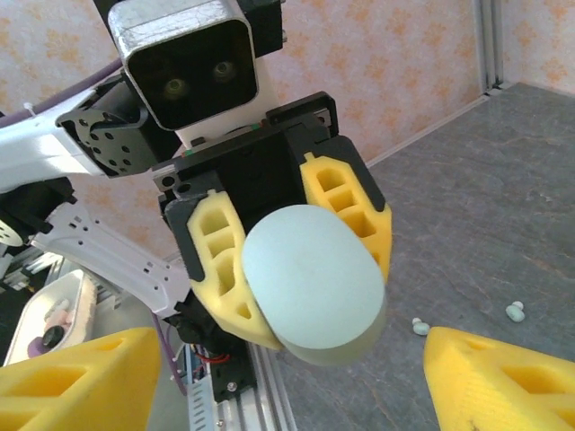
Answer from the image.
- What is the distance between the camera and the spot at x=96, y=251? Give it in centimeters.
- 43.8cm
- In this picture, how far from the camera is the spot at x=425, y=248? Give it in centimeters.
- 56.4cm
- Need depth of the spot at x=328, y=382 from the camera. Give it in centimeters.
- 47.9cm
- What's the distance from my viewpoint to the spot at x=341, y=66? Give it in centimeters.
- 72.8cm
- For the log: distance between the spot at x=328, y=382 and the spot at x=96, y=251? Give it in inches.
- 13.8in
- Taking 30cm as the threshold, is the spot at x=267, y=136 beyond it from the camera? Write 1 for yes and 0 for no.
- 0
